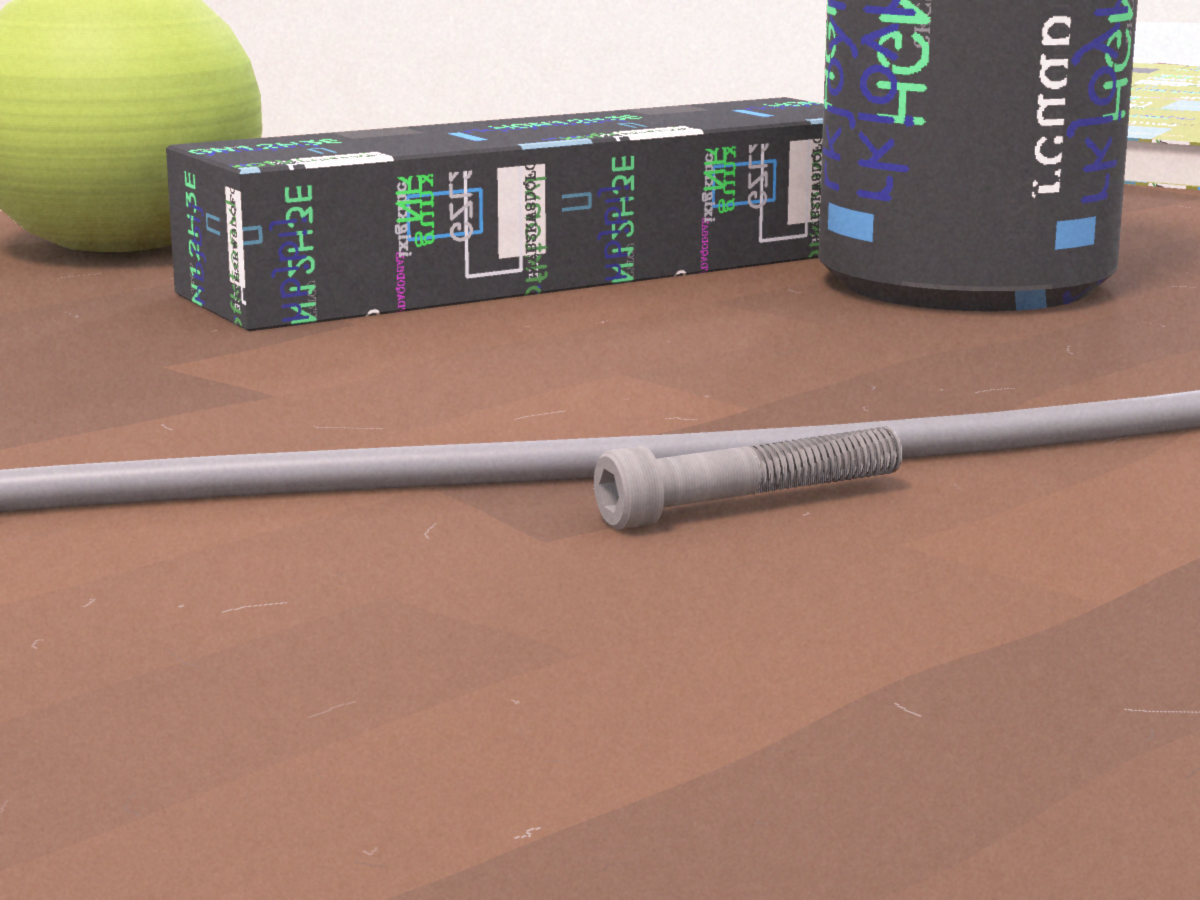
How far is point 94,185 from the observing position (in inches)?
19.34

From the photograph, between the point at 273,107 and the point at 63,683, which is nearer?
the point at 63,683

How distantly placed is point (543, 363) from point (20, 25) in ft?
0.569

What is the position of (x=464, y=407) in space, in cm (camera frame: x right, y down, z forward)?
(-2.6, -0.8, 38.3)

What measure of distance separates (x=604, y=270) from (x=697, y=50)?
246.7cm

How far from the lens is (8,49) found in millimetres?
491

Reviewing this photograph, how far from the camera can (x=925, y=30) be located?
0.442 metres

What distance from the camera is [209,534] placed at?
313 mm

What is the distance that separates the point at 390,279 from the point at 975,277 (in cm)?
13.1

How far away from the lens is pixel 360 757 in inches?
9.31

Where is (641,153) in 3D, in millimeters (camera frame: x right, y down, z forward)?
(10, -71, 483)

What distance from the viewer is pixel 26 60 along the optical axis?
0.487 metres

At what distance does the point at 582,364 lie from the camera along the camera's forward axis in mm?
414

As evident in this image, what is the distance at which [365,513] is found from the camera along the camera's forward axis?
0.322 m

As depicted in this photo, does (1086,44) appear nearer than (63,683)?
No

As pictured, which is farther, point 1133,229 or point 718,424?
point 1133,229

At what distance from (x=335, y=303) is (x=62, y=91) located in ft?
0.309
